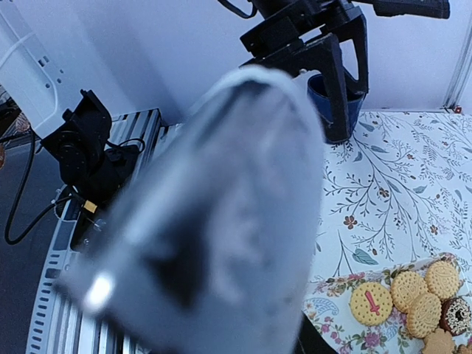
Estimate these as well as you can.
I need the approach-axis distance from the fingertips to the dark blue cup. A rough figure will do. 27 centimetres.
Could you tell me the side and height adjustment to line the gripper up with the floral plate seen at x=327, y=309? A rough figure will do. 9 centimetres to the right, 13 centimetres down.
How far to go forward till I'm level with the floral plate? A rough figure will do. 8 centimetres.
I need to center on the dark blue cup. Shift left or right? Right.
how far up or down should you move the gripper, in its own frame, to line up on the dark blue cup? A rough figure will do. 4 centimetres up.
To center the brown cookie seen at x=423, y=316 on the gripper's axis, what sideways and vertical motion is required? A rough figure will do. 19 centimetres to the right, 11 centimetres down.
